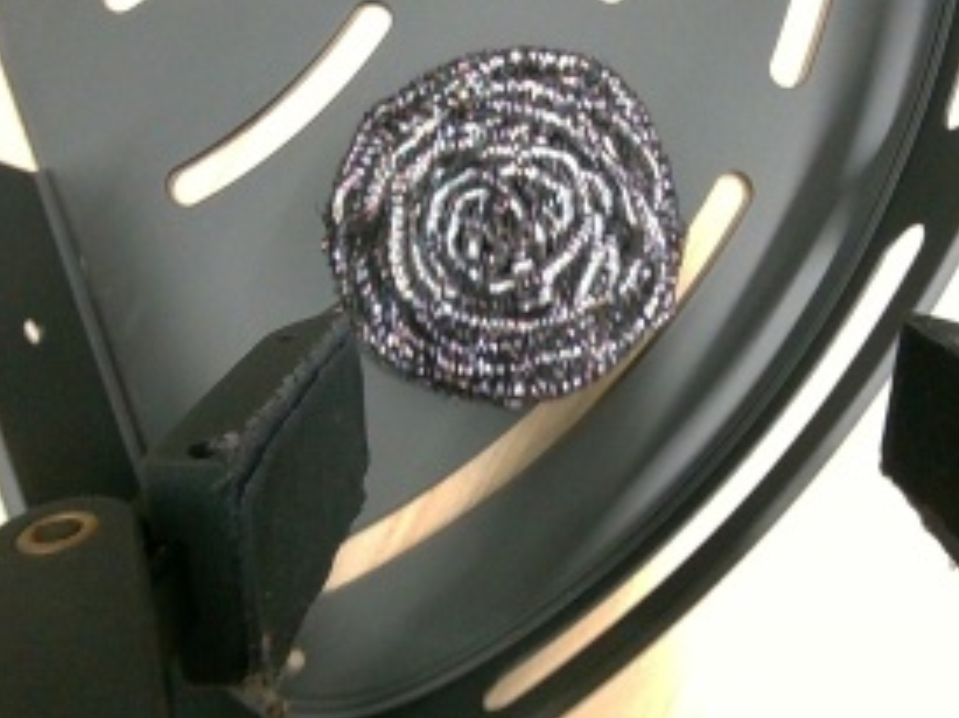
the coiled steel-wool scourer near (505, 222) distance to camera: 4.4 in
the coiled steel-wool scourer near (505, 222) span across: 2.1 in
